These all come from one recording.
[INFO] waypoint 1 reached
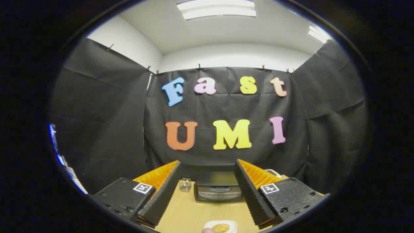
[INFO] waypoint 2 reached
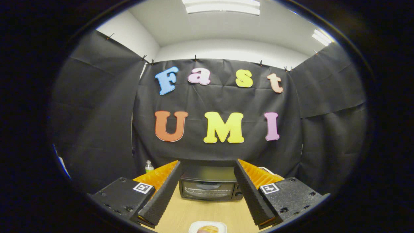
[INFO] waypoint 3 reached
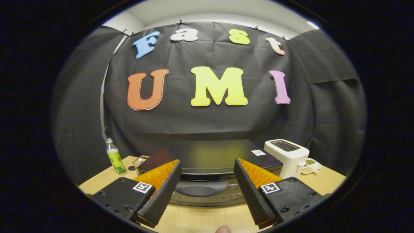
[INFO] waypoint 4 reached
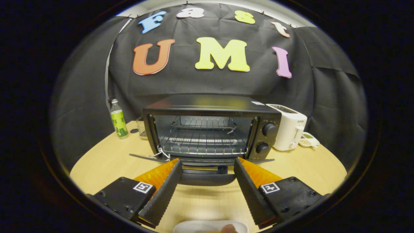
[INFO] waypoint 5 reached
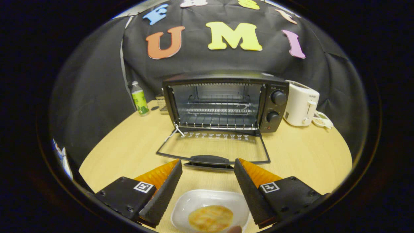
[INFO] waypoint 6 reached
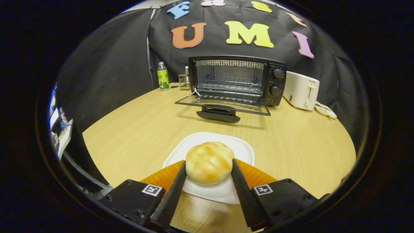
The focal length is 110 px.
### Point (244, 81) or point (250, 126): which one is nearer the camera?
Of point (244, 81) and point (250, 126), the one in front from the camera's view is point (250, 126).

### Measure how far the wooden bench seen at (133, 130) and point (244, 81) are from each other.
As the crow flies, the wooden bench seen at (133, 130) to point (244, 81) is 556 millimeters.

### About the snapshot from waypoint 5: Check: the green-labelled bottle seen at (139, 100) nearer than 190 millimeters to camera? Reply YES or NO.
NO

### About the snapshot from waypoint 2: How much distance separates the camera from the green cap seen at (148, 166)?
The z-distance from the camera to the green cap seen at (148, 166) is 536 millimeters.

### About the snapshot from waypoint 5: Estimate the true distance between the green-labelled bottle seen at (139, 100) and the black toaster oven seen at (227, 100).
Measured point to point, the green-labelled bottle seen at (139, 100) and the black toaster oven seen at (227, 100) are 422 millimeters apart.

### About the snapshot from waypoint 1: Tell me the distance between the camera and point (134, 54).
The distance between the lens and point (134, 54) is 1195 millimeters.

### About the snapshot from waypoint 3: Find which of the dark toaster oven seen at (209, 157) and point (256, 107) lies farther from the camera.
From the camera's viewpoint, the farther of the dark toaster oven seen at (209, 157) and point (256, 107) is point (256, 107).

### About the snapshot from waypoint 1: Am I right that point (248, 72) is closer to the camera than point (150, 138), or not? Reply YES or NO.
NO

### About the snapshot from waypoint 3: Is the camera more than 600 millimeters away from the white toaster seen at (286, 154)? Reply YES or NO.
NO

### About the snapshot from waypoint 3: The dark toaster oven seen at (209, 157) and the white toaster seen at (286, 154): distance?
A string stretched from the dark toaster oven seen at (209, 157) to the white toaster seen at (286, 154) would measure 252 millimeters.

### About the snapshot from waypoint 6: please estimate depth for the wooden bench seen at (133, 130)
The camera depth at the wooden bench seen at (133, 130) is 261 millimeters.

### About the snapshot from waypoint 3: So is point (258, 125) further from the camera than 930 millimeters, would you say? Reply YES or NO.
NO

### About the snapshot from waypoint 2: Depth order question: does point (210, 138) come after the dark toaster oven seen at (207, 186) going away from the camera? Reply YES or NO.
YES

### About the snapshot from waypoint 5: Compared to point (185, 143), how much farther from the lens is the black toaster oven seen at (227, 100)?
Along the optical axis, the black toaster oven seen at (227, 100) is offset behind point (185, 143) by 161 millimeters.

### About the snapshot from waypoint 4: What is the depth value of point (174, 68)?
Measured from the camera, point (174, 68) is 570 millimeters away.

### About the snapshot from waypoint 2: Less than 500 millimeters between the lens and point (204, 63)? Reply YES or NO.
NO

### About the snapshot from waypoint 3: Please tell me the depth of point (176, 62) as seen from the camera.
Looking through the camera, point (176, 62) is about 612 millimeters away.

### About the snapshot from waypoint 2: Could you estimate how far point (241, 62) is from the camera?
As far as I can tell, point (241, 62) is 1110 millimeters from the camera.

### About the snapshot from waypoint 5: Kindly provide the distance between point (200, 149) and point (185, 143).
The distance from point (200, 149) to point (185, 143) is 54 millimeters.

